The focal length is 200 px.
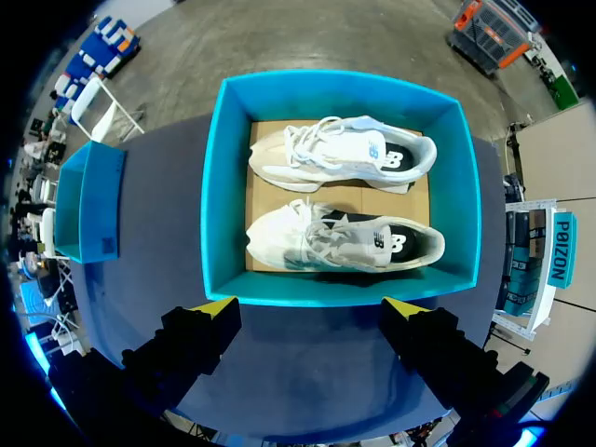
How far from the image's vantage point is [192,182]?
339 mm

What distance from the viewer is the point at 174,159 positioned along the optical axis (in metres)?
0.338

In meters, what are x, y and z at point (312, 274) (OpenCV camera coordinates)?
(0.002, 0.074, 0.315)

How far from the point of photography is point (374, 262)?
0.762ft

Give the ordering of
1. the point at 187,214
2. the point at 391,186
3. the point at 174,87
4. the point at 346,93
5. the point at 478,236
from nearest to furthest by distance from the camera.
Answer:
the point at 478,236, the point at 346,93, the point at 391,186, the point at 187,214, the point at 174,87

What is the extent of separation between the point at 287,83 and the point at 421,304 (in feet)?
1.542

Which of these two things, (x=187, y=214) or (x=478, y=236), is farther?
(x=187, y=214)

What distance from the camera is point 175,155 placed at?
33.8cm

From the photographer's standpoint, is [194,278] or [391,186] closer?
[391,186]

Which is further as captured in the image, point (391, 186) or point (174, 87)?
point (174, 87)

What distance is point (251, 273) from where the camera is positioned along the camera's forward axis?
0.321m

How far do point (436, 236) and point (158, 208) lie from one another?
523mm

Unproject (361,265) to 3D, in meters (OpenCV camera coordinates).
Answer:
(0.061, 0.044, 0.226)

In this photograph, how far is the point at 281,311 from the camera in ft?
1.127

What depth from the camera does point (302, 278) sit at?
0.948 ft

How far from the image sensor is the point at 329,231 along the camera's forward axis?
0.251m

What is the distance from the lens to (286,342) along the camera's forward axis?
0.344 metres

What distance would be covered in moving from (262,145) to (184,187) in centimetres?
20.4

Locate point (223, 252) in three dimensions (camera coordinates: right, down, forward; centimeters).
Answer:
(-11.9, 3.2, 24.5)

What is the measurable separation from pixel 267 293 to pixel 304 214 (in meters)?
0.110

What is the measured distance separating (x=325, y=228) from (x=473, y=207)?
0.745 ft

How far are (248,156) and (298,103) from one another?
13.3 cm

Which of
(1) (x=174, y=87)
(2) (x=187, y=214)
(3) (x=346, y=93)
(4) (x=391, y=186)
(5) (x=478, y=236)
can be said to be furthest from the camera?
(1) (x=174, y=87)
